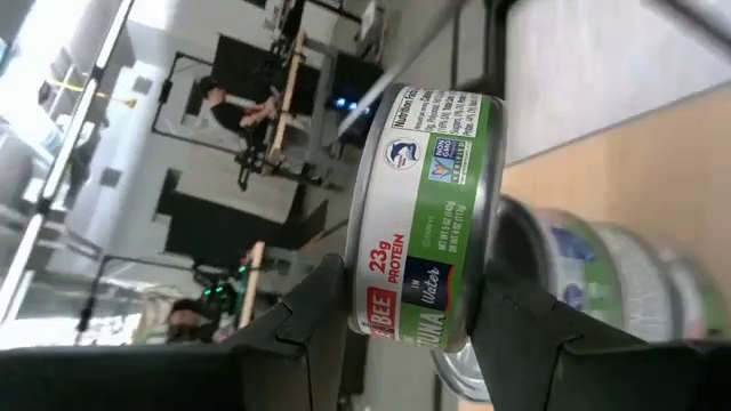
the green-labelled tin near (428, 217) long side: 7 cm.
